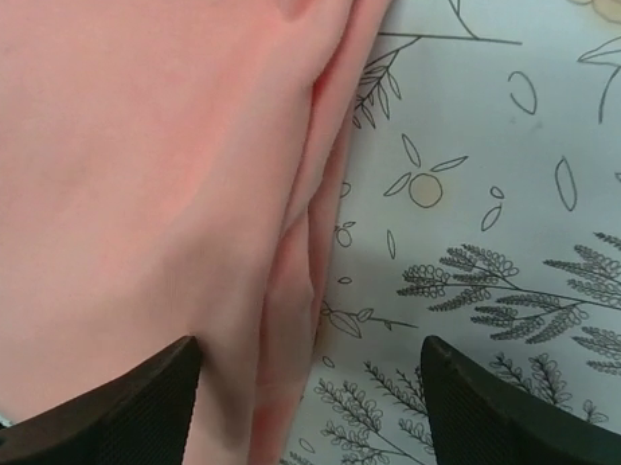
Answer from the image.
Are my finger tips less than 0.04 metres off from the cloth seen at x=117, y=128? True or false?

false

